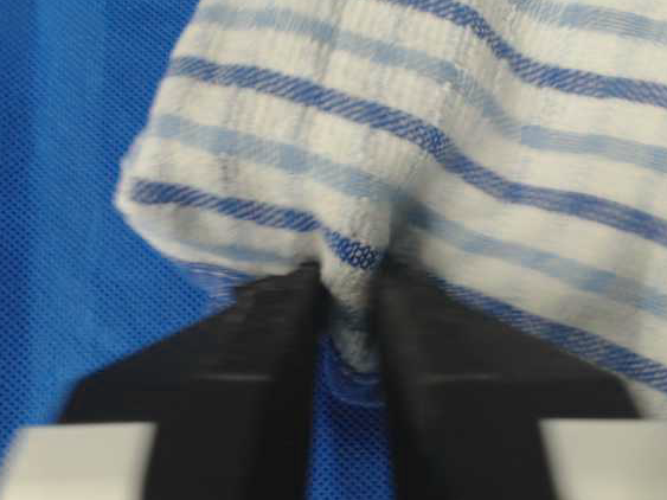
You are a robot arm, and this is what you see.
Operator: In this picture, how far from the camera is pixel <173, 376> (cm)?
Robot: The camera is 9.1cm from pixel <173, 376>.
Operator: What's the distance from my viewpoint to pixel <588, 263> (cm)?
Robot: Looks like 13.9cm.
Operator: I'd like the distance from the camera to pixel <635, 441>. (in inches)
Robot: 3.1in, roughly.
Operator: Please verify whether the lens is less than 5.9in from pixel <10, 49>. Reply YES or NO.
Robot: NO
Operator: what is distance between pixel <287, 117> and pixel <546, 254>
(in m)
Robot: Straight line: 0.053m.
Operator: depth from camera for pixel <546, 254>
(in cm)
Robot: I'd say 14.0cm.
